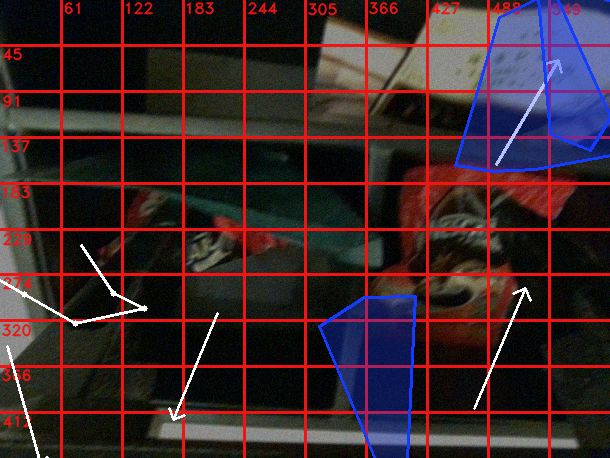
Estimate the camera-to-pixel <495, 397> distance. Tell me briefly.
Pixel <495, 397> has a depth from the camera of 169mm.
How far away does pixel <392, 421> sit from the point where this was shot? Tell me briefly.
The distance between the lens and pixel <392, 421> is 160mm.
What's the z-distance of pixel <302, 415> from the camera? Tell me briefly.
The distance from the camera to pixel <302, 415> is 163mm.
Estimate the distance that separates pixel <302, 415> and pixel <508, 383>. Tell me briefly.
The distance of pixel <302, 415> from pixel <508, 383> is about 91mm.
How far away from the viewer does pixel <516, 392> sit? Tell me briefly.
Measured from the camera, pixel <516, 392> is 171mm away.
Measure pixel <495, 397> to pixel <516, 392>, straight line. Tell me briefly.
The vector from pixel <495, 397> to pixel <516, 392> has a length of 10mm.
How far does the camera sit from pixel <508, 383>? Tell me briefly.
Pixel <508, 383> has a depth from the camera of 174mm.
